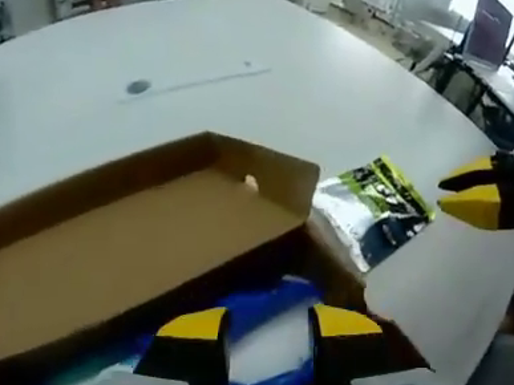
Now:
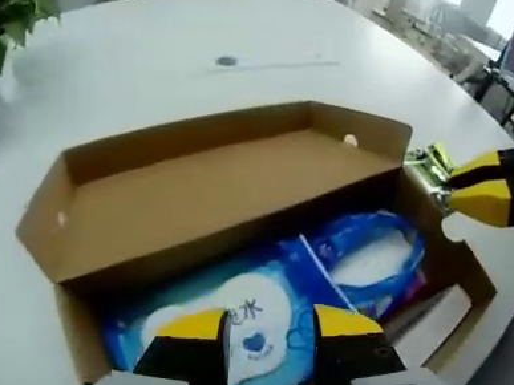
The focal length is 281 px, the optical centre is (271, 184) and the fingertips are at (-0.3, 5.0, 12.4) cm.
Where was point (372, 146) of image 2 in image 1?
[272, 194]
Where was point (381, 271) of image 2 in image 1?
[273, 365]
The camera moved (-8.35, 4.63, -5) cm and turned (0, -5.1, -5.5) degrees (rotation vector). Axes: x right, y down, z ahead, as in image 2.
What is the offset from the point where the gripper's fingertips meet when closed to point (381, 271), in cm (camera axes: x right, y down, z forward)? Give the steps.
Same point in image 1: (273, 365)
Lens distortion: too large to triangulate
Depth by eye ≈ 21.7 cm
Right of the camera ≈ 9.4 cm
Down from the camera ≈ 7.4 cm
From the fingertips = (right, down, depth) − fingertips = (9.4, 7.4, 21.7) − (-0.3, 5.0, 12.4) = (9.7, 2.4, 9.3) cm
Is that point where the fingertips would close? no
